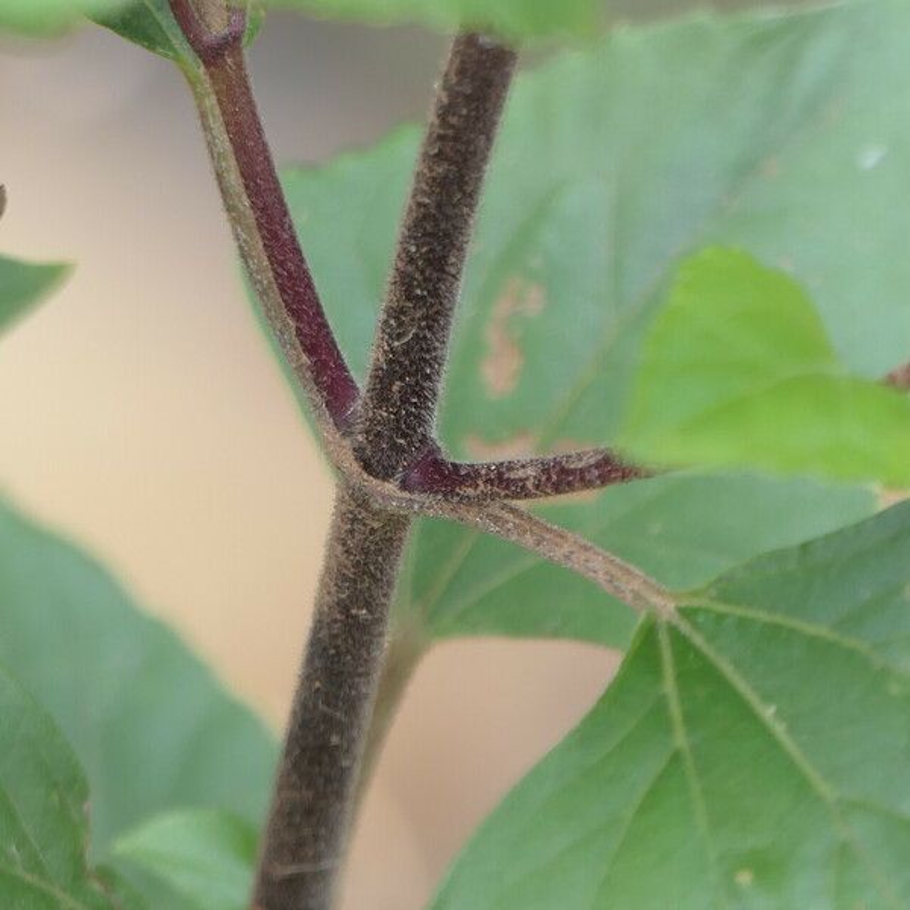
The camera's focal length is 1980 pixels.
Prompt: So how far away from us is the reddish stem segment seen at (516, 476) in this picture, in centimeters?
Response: 16.8 centimeters

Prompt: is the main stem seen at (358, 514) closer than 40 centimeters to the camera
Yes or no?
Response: Yes

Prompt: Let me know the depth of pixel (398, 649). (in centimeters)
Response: 23.8 centimeters

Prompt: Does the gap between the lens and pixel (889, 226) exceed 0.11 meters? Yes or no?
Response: Yes

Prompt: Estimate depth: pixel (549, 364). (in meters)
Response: 0.252 meters

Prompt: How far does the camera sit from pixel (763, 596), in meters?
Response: 0.178 meters

